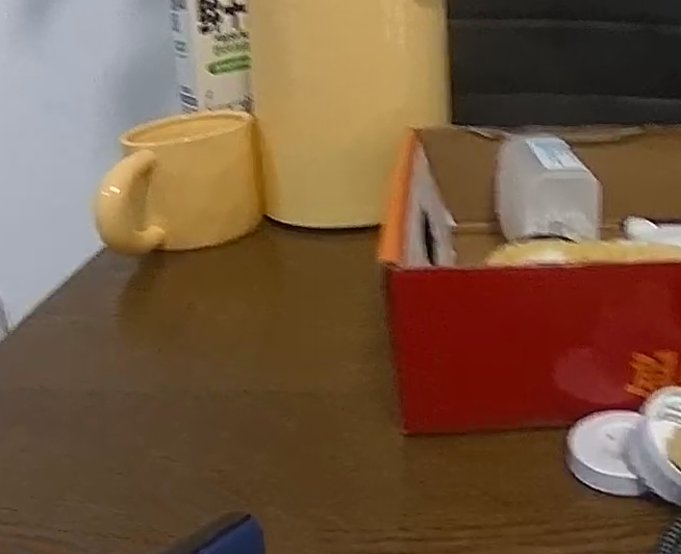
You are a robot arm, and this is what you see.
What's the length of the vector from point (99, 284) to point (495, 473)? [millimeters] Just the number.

315

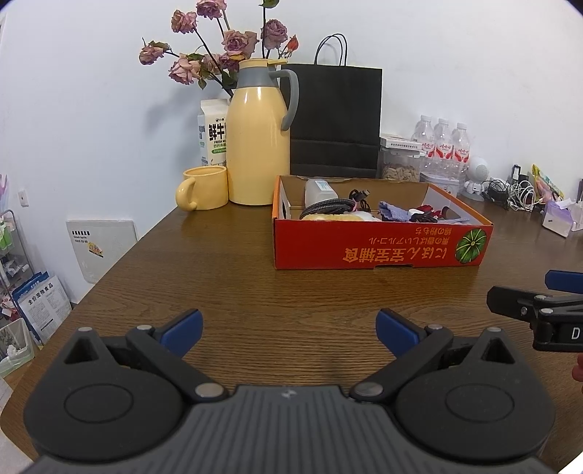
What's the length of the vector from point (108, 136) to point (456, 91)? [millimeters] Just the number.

1165

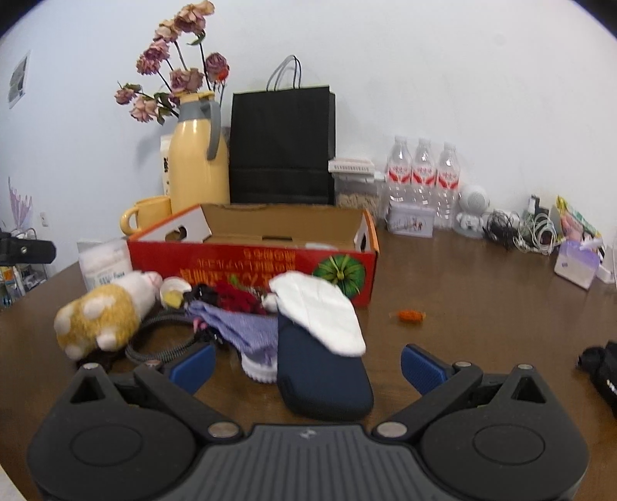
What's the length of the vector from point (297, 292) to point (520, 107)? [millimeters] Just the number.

797

